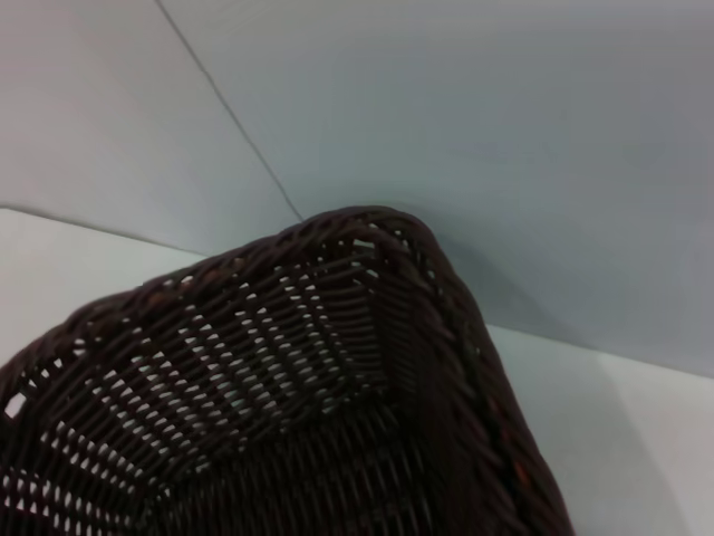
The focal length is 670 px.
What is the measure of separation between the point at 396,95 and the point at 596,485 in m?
0.175

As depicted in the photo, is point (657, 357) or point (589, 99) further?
point (657, 357)

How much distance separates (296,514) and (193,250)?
0.701ft

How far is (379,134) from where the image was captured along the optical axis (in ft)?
0.822

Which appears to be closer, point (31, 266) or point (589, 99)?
point (589, 99)

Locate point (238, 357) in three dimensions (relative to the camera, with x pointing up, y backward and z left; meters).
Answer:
(-0.041, -0.315, 0.059)

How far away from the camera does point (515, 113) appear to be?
8.19 inches

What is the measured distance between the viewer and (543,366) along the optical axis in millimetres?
318

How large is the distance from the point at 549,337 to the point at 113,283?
318mm

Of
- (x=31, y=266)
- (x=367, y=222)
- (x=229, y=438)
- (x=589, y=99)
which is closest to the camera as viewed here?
(x=589, y=99)

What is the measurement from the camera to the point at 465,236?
0.279 meters

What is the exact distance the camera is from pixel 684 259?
0.749 ft

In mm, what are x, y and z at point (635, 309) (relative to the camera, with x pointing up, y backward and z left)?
(-16, -267, -106)

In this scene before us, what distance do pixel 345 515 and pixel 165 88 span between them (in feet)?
0.680

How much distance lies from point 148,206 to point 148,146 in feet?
0.264

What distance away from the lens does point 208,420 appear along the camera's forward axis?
33.6cm

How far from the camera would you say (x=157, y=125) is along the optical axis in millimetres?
337

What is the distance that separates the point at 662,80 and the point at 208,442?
0.268 metres

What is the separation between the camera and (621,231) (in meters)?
0.231

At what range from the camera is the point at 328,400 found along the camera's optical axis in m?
0.346

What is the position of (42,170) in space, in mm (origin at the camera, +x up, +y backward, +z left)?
(71, -484, 228)

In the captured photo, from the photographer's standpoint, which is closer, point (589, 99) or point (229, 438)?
point (589, 99)

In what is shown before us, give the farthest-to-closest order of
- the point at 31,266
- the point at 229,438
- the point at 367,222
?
the point at 31,266
the point at 229,438
the point at 367,222
